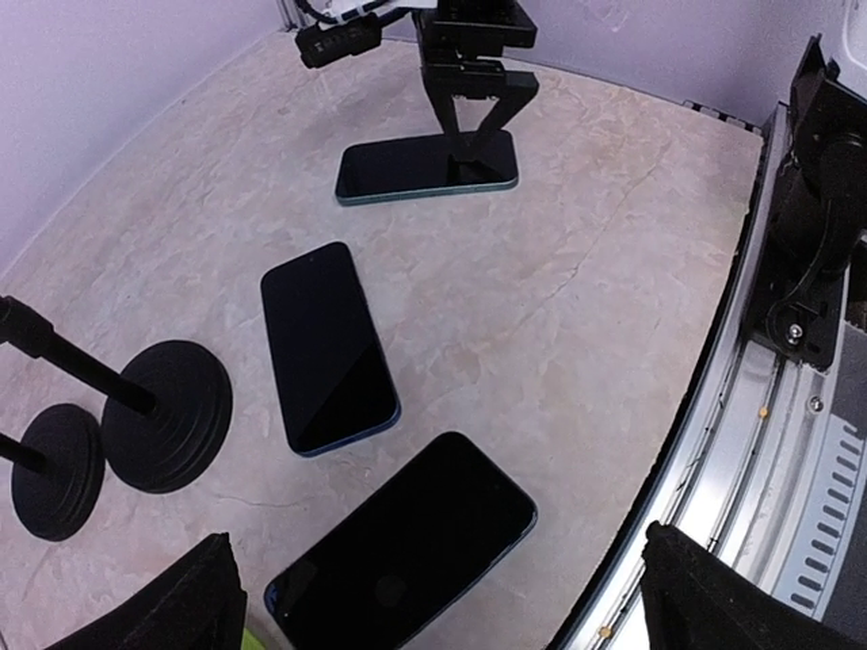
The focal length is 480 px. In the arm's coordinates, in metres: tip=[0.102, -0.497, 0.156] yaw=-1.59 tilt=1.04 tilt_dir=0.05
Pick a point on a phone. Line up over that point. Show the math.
Phone: at (435, 528)
Going straight down, the gripper lands at: (479, 585)
Error right in the picture ≈ -0.021 m
Error up in the picture ≈ 0.031 m
Picture right, in the arm's axes = (cos(yaw), sin(yaw)) = (cos(-1.59), sin(-1.59)) = (-0.019, -1.000)
Picture up, in the arm's axes = (-sin(yaw), cos(yaw)) = (1.000, -0.019)
Move = error right · picture right + error up · picture up = -0.021 · (-0.019, -1.000) + 0.031 · (1.000, -0.019) = (0.031, 0.020) m
Target = tip + move = (0.102, -0.497) + (0.031, 0.020) = (0.133, -0.477) m
Length of the move = √(0.031² + 0.020²) = 0.037 m
Lined up before moving (within 0.02 m)? 0.037 ≥ 0.02, so no
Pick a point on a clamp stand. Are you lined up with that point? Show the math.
Clamp stand: at (58, 470)
Going straight down, the gripper lands at: (479, 585)
Error right in the picture ≈ -0.300 m
Error up in the picture ≈ 0.053 m
Picture right, in the arm's axes = (cos(yaw), sin(yaw)) = (cos(-1.59), sin(-1.59)) = (-0.019, -1.000)
Picture up, in the arm's axes = (-sin(yaw), cos(yaw)) = (1.000, -0.019)
Move = error right · picture right + error up · picture up = -0.300 · (-0.019, -1.000) + 0.053 · (1.000, -0.019) = (0.059, 0.299) m
Target = tip + move = (0.102, -0.497) + (0.059, 0.299) = (0.161, -0.198) m
Length of the move = √(0.059² + 0.299²) = 0.305 m
Lined up (within 0.02 m)? 0.305 ≥ 0.02, so no
